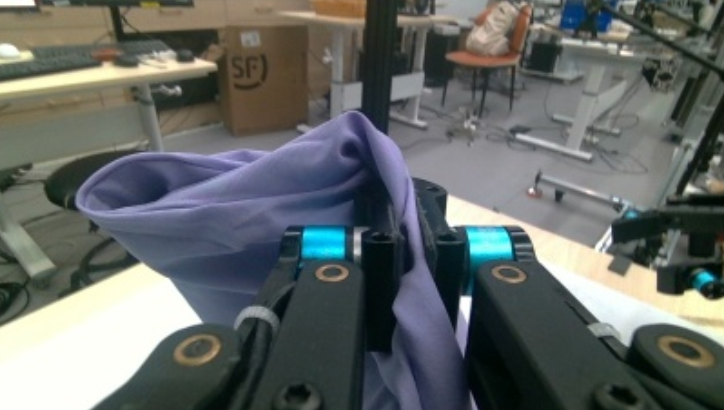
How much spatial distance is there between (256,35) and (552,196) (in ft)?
6.246

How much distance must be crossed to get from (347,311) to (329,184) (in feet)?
0.196

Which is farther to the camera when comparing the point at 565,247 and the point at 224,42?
the point at 224,42

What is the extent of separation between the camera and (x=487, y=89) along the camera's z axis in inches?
142.89

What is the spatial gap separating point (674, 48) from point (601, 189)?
127.5cm

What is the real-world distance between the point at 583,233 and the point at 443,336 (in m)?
1.930

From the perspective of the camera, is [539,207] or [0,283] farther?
[539,207]

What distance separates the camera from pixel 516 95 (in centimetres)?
379.0

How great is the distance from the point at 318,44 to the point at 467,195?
1.509 m

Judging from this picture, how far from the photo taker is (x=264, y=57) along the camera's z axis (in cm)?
242.0

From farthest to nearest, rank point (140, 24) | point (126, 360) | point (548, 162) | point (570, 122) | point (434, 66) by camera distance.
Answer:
1. point (434, 66)
2. point (570, 122)
3. point (548, 162)
4. point (140, 24)
5. point (126, 360)

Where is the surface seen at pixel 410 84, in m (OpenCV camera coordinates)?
(0.318, -0.781, 2.555)

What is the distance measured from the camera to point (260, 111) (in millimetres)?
2554

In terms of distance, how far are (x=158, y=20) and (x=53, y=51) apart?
40.08 inches

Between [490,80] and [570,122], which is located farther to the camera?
[490,80]

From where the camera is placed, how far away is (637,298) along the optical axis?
458 millimetres

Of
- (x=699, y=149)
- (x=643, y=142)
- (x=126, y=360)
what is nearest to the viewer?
(x=126, y=360)

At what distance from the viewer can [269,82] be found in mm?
2505

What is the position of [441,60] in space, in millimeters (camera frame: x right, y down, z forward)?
(732, -1321, 3611)

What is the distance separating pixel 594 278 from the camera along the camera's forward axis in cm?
48.5

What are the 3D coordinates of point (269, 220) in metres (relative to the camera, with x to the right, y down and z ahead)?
(-0.028, 0.005, 0.118)

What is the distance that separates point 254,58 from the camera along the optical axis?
239.2cm

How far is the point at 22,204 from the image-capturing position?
171.1 centimetres
